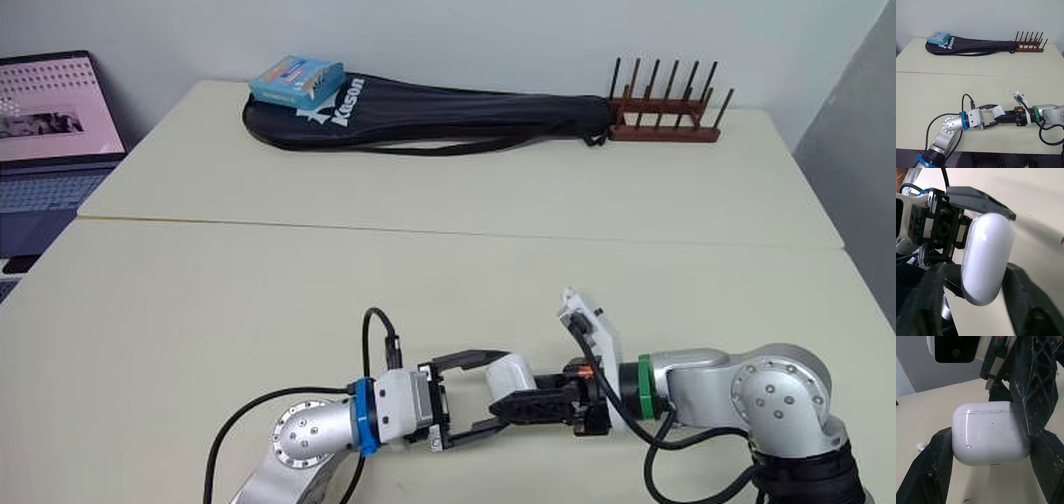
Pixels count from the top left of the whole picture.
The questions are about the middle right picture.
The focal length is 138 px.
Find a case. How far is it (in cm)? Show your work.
Location: (986, 258)
Opposite edges: (974, 304), (996, 213)
Size in the image = √((996 − 974)² + (304 − 213)²) = 94 px
Real size ≈ 5.0 cm
Depth = focal length × real size / size in the image = 138 × 5.0 / 94 = 7.3 cm
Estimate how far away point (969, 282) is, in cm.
7.3
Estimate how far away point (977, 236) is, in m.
0.069
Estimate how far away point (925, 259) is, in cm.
14.3
